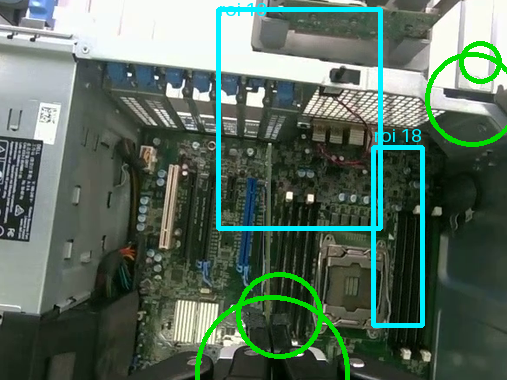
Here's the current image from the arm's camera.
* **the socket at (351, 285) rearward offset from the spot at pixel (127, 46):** 13.9 cm
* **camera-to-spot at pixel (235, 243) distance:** 35.8 cm
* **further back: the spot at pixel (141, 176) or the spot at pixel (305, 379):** the spot at pixel (141, 176)
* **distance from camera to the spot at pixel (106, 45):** 21.6 cm
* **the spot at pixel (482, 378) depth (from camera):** 28.4 cm
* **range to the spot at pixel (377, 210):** 36.6 cm
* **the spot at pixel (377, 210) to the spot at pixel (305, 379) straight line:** 30.9 cm
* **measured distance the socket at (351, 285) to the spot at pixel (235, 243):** 12.9 cm
